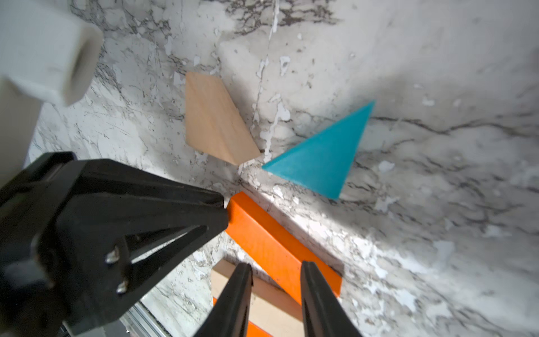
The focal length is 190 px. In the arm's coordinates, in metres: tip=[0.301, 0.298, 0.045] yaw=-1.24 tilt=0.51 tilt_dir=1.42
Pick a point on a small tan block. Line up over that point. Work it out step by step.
Small tan block: pixel (216, 129)
Going straight down, the gripper lands at: (293, 240)
Error right in the picture ≈ -0.040 m
Error up in the picture ≈ 0.066 m
Picture right, in the arm's axes = (cos(yaw), sin(yaw)) = (cos(-1.24), sin(-1.24)) = (0.325, -0.946)
Picture up, in the arm's axes = (-sin(yaw), cos(yaw)) = (0.946, 0.325)
Move = error right × picture right + error up × picture up = -0.040 × (0.325, -0.946) + 0.066 × (0.946, 0.325) = (0.049, 0.059) m
Target = tip + move = (0.301, 0.298) + (0.049, 0.059) = (0.350, 0.357) m
Length of the move = √(0.049² + 0.059²) = 0.077 m
Lined up already (within 0.02 m)? 0.077 ≥ 0.02, so no
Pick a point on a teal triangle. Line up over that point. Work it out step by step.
Teal triangle: pixel (315, 164)
Going straight down, the gripper lands at: (293, 240)
Error right in the picture ≈ 0.017 m
Error up in the picture ≈ 0.053 m
Picture right, in the arm's axes = (cos(yaw), sin(yaw)) = (cos(-1.24), sin(-1.24)) = (0.325, -0.946)
Picture up, in the arm's axes = (-sin(yaw), cos(yaw)) = (0.946, 0.325)
Move = error right × picture right + error up × picture up = 0.017 × (0.325, -0.946) + 0.053 × (0.946, 0.325) = (0.056, 0.001) m
Target = tip + move = (0.301, 0.298) + (0.056, 0.001) = (0.357, 0.299) m
Length of the move = √(0.056² + 0.001²) = 0.056 m
Lined up already (within 0.02 m)? 0.056 ≥ 0.02, so no
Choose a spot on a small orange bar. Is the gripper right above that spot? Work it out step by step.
Small orange bar: pixel (266, 241)
Going straight down, the gripper lands at: (293, 240)
Error right in the picture ≈ -0.017 m
Error up in the picture ≈ -0.003 m
Picture right, in the arm's axes = (cos(yaw), sin(yaw)) = (cos(-1.24), sin(-1.24)) = (0.325, -0.946)
Picture up, in the arm's axes = (-sin(yaw), cos(yaw)) = (0.946, 0.325)
Move = error right × picture right + error up × picture up = -0.017 × (0.325, -0.946) + (-0.003) × (0.946, 0.325) = (-0.008, 0.015) m
Target = tip + move = (0.301, 0.298) + (-0.008, 0.015) = (0.293, 0.313) m
Length of the move = √((-0.008)² + 0.015²) = 0.017 m
Lined up (within 0.02 m)? 0.017 < 0.02, so yes
